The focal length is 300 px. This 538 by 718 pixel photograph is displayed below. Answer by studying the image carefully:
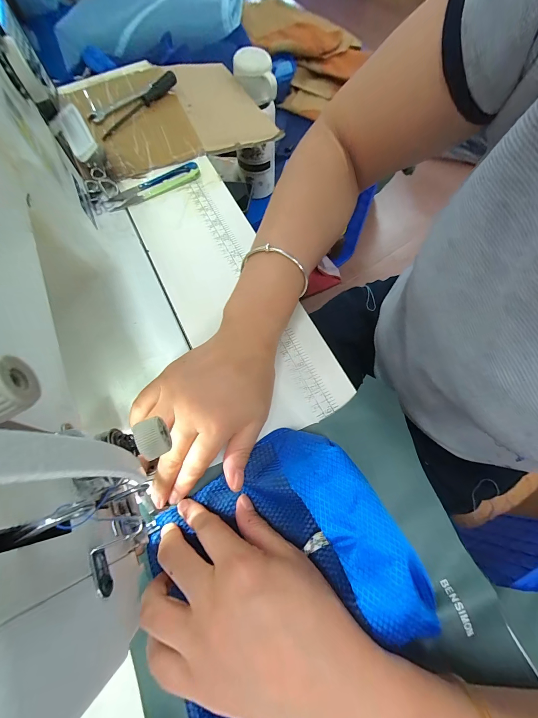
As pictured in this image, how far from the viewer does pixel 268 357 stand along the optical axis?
0.801ft

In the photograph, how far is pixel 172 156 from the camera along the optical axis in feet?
1.26

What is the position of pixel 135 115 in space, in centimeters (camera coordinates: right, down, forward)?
(-18.3, -33.2, 40.6)

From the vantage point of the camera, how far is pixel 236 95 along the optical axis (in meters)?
0.46

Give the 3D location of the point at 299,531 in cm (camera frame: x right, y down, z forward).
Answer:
(2.4, 13.3, 23.0)

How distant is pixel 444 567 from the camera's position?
22.5 cm

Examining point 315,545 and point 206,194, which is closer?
point 315,545

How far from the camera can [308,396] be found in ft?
0.91

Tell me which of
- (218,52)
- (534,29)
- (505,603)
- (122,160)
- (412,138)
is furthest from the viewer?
(218,52)

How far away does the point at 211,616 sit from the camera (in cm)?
16.5

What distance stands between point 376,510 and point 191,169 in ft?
1.36

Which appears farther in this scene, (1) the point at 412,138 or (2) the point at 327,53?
(2) the point at 327,53

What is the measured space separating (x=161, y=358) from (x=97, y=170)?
266 mm

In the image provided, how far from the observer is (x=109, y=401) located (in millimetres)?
279

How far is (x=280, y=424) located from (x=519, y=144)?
24.4 centimetres

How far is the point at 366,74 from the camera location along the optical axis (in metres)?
0.23

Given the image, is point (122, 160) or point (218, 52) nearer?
point (122, 160)

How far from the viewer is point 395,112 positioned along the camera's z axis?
0.785 feet

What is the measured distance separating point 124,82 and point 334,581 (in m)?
0.66

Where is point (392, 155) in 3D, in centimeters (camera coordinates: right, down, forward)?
(10.7, -17.6, 25.7)

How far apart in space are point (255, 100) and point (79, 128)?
0.32m

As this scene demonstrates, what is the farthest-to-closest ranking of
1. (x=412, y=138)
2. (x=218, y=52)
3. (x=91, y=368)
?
(x=218, y=52) > (x=91, y=368) > (x=412, y=138)

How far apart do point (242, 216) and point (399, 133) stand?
174 millimetres
